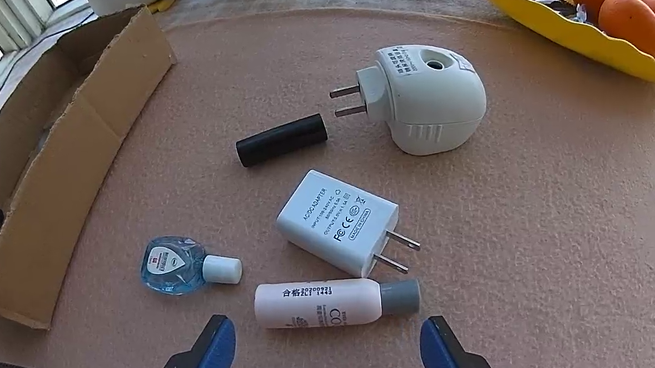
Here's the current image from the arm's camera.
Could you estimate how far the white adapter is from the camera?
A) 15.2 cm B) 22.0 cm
A) 15.2 cm

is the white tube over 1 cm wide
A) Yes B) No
A) Yes

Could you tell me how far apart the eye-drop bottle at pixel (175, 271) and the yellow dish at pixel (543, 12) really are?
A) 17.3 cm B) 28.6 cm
B) 28.6 cm

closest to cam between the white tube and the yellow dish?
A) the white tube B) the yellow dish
A) the white tube

